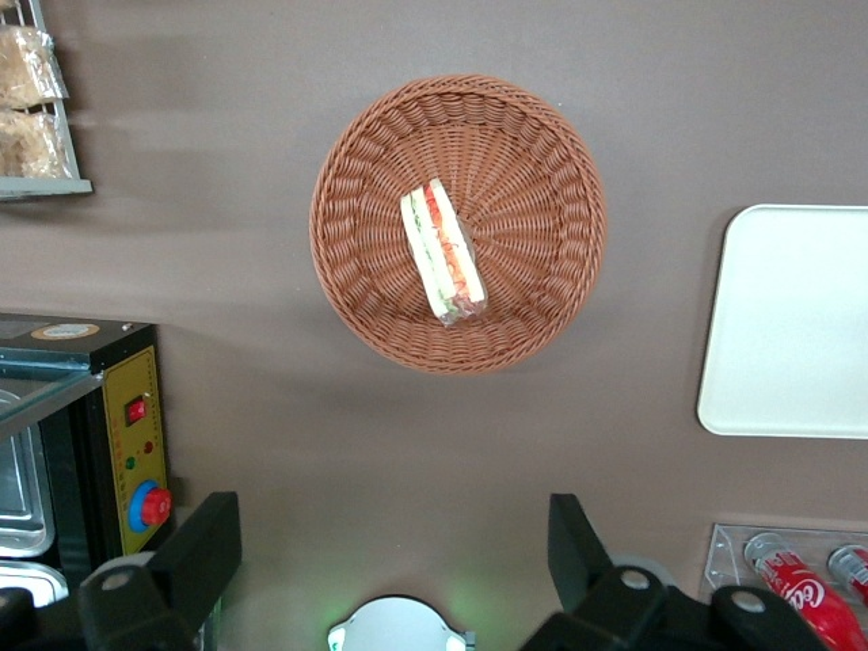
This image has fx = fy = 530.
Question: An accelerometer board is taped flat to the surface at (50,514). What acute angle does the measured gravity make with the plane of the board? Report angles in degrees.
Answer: 70

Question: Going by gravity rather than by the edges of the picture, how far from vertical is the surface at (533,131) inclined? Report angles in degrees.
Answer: 26

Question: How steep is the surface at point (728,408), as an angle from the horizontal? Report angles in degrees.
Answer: 0

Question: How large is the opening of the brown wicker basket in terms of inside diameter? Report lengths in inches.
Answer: 11

